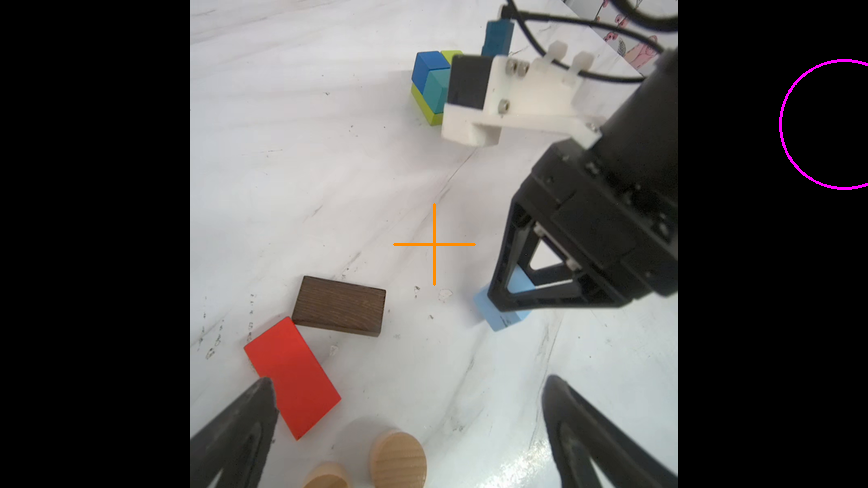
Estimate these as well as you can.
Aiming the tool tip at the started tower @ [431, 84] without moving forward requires three centimetres right and nine centimetres up.
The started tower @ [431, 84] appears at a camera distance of thirty centimetres.
